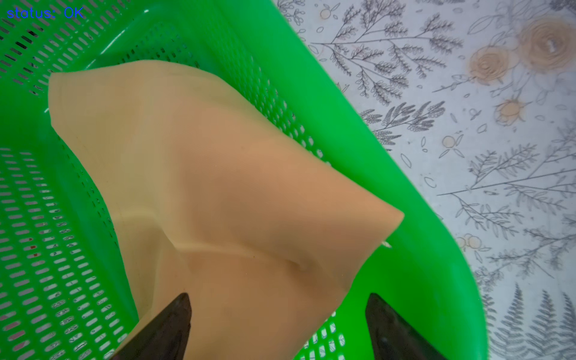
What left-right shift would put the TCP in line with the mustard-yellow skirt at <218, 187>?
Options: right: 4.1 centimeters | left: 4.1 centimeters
left: 4.1 centimeters
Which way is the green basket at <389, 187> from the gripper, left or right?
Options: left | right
right
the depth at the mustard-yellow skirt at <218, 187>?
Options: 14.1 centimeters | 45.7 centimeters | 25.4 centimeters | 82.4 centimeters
14.1 centimeters
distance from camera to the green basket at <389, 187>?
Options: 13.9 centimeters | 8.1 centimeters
8.1 centimeters
